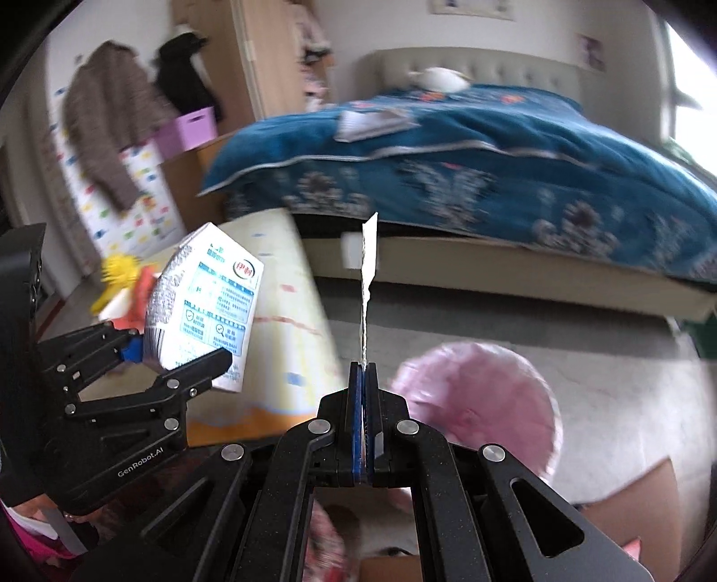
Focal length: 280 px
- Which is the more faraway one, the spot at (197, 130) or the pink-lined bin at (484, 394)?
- the spot at (197, 130)
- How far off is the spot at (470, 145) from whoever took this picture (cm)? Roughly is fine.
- 41 cm
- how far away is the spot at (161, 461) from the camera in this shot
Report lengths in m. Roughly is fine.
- 0.07 m
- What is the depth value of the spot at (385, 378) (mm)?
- 686 mm
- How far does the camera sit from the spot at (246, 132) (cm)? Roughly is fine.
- 53 cm
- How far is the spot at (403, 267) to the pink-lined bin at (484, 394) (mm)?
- 381 mm
